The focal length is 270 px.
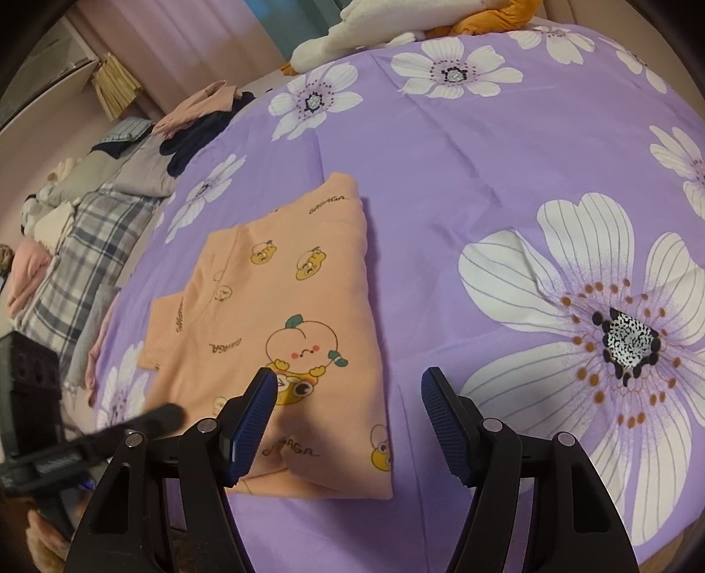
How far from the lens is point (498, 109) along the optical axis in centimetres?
24.6

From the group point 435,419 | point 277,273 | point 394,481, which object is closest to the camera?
point 435,419

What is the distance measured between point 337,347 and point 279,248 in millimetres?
101

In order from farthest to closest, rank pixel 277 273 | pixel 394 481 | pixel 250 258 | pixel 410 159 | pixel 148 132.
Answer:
pixel 148 132, pixel 410 159, pixel 250 258, pixel 277 273, pixel 394 481

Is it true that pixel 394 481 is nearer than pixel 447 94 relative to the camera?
Yes

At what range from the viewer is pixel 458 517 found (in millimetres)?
96

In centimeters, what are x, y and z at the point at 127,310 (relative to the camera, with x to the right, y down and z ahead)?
(-45.9, 1.5, 41.5)

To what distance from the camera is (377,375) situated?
0.136 meters

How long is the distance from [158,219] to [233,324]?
77.7cm

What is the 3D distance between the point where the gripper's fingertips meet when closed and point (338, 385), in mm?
9

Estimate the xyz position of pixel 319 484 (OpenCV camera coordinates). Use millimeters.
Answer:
(-17, 95, 119)

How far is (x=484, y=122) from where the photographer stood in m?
0.239

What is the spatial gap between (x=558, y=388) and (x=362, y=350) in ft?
0.350

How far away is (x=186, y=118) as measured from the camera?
0.539 meters

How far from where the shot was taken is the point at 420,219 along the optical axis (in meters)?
0.203

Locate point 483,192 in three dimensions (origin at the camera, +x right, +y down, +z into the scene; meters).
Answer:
(0.106, -0.089, 0.190)

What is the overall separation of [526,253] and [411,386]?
0.113m

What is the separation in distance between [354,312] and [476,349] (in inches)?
2.79

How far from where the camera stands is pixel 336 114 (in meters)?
0.427

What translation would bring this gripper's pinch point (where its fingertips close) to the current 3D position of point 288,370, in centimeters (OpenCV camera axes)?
(-3.5, -0.1, 0.8)

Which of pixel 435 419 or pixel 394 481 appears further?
pixel 394 481

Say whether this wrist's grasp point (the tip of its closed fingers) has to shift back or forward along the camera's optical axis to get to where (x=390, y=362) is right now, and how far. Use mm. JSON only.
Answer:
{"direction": "forward", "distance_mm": 26}

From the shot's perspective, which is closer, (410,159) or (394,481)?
(394,481)

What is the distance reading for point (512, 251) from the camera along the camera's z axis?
0.155 meters

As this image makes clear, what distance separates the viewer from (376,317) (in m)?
0.174

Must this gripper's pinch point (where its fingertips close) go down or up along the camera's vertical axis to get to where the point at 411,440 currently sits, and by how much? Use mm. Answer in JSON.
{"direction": "down", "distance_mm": 35}

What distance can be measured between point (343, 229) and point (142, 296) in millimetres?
448
